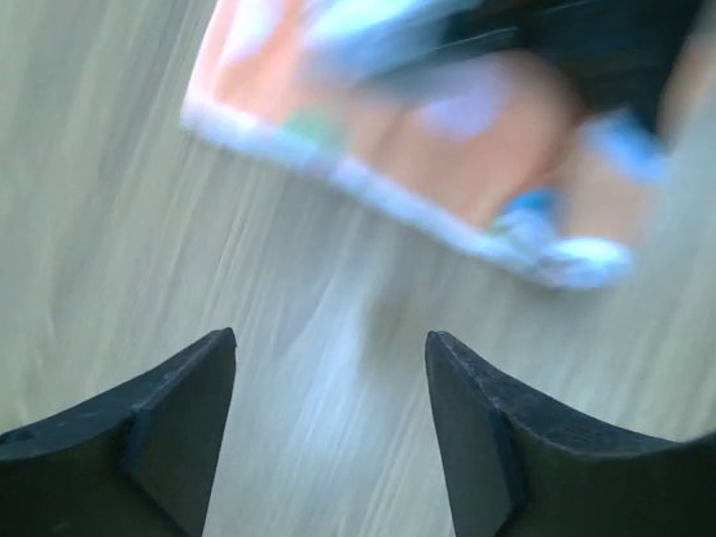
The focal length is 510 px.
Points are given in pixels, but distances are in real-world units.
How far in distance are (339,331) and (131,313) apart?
0.425 feet

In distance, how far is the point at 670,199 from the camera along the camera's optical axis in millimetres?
265

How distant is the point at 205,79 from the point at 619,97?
223mm

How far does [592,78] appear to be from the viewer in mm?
226

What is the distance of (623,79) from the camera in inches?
8.69

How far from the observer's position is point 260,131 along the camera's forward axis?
29.8 centimetres

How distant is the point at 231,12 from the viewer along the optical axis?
299 mm

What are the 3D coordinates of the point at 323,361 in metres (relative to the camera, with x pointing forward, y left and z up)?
(0.287, 0.020, -0.053)

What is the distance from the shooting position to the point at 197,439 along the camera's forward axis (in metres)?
0.114

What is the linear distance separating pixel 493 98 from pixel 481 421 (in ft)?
0.746

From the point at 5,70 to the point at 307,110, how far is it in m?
0.205

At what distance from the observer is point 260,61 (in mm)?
295

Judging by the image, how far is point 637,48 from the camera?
8.25 inches

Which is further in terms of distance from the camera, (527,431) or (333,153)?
(333,153)

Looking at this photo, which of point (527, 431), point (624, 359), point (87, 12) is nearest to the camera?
point (527, 431)

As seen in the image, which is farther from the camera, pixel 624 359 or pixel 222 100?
pixel 222 100

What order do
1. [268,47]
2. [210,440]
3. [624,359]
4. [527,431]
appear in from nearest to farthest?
1. [527,431]
2. [210,440]
3. [624,359]
4. [268,47]

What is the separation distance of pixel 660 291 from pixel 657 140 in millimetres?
77

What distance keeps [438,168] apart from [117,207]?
19.5 centimetres

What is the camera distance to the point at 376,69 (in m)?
0.275

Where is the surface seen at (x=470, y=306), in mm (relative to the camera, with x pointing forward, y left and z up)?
(277, -61, -21)

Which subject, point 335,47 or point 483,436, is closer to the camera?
point 483,436

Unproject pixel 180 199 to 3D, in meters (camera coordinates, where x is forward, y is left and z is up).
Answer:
(0.304, 0.107, 0.041)
